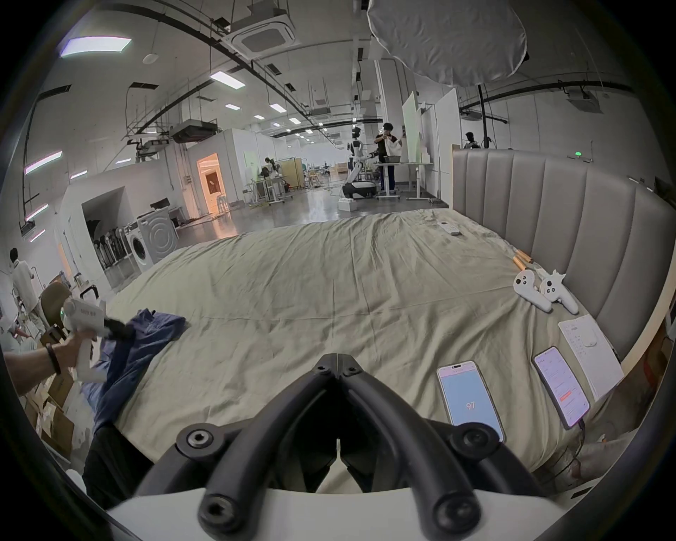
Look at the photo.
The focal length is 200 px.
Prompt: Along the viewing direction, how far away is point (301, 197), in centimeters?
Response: 550.0

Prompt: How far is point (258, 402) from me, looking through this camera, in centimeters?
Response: 25.6

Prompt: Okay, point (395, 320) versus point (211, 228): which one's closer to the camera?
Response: point (395, 320)

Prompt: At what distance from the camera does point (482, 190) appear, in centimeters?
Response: 67.5

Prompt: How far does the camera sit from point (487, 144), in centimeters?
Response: 90.8

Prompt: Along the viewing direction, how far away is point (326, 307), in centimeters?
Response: 44.4

